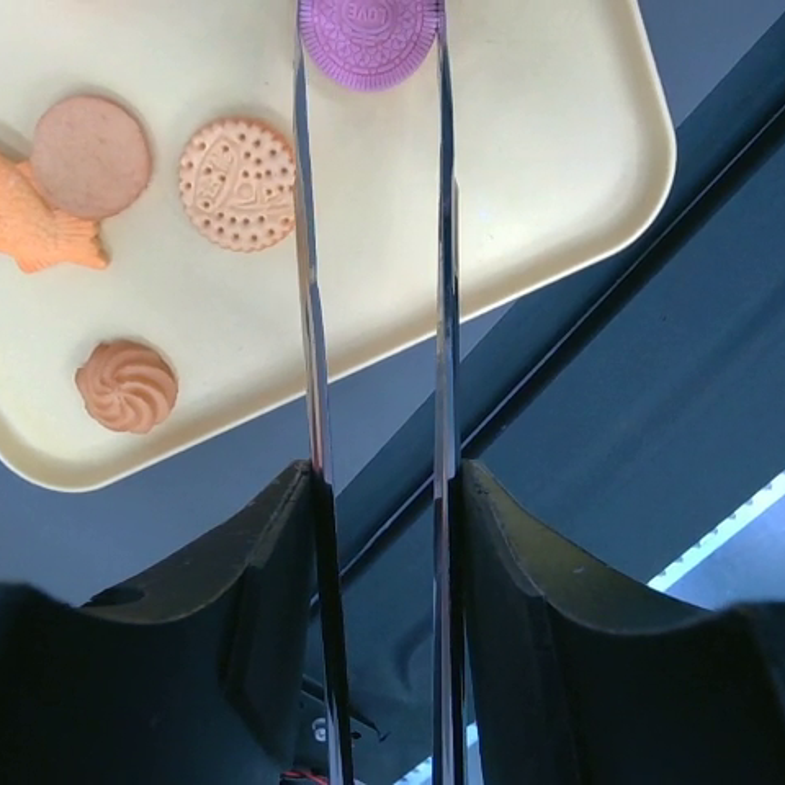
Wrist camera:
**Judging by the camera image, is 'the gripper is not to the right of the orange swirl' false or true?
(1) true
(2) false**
2

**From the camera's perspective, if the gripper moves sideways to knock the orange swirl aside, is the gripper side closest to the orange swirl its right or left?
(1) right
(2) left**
2

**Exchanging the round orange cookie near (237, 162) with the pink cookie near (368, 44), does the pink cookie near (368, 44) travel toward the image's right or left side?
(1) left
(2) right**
1

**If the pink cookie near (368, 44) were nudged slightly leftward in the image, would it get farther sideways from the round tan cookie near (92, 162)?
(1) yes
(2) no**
2

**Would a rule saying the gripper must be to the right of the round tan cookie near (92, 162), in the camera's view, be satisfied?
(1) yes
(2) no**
1

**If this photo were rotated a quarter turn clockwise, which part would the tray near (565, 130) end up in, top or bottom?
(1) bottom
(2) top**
1

